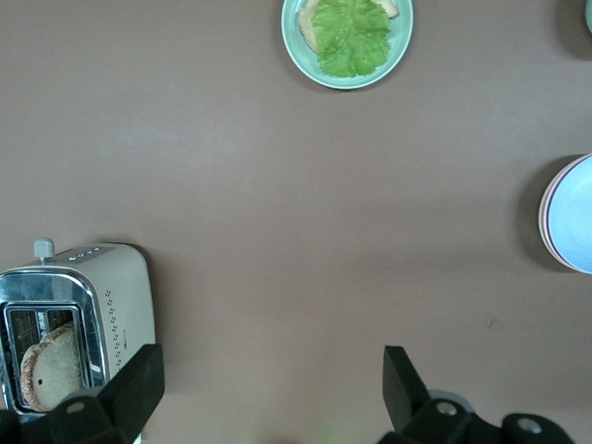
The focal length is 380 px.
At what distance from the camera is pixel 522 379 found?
26.31 inches

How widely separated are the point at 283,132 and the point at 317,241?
191 millimetres

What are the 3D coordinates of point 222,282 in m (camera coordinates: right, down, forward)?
(-0.130, 0.107, 0.662)

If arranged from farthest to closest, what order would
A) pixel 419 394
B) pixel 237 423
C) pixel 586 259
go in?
pixel 237 423
pixel 586 259
pixel 419 394

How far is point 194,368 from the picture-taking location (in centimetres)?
69.0

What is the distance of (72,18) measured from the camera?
604 millimetres

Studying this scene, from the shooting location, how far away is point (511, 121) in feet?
1.978

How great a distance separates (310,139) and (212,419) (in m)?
0.551

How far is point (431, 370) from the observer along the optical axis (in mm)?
672

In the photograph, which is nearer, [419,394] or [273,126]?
[419,394]

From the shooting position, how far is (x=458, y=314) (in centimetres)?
65.4

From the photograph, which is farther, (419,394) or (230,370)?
(230,370)

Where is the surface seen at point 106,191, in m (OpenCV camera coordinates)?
(-0.328, -0.053, 0.645)

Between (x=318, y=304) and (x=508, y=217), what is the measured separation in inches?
13.99

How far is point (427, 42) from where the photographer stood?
59.0 cm

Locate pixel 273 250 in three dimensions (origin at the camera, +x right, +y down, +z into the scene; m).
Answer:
(-0.039, 0.049, 0.649)

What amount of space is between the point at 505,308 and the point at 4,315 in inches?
30.41

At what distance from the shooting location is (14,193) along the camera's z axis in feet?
2.137

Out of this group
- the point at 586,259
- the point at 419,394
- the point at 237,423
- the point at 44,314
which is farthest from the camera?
the point at 237,423

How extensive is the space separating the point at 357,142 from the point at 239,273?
0.301m

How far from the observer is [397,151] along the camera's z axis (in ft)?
2.023

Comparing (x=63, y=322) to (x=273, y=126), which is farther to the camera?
(x=273, y=126)

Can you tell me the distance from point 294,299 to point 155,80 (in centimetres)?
43.6
